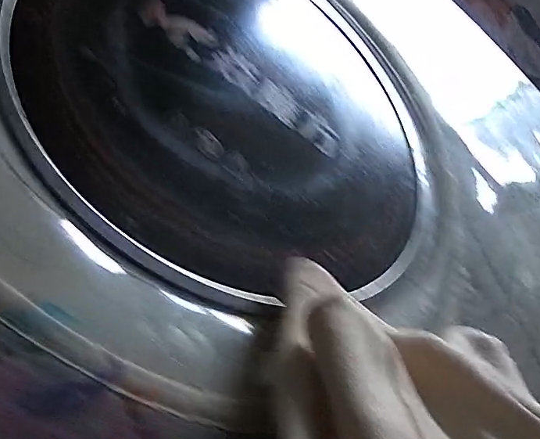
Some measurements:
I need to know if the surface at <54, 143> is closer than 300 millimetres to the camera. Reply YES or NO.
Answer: YES
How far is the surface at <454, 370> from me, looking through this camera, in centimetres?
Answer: 19.4 centimetres
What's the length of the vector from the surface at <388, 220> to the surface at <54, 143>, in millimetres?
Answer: 165 millimetres
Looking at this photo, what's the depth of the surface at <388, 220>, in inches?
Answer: 11.1 inches
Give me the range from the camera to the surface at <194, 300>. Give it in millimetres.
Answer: 190 millimetres
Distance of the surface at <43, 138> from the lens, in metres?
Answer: 0.186 metres
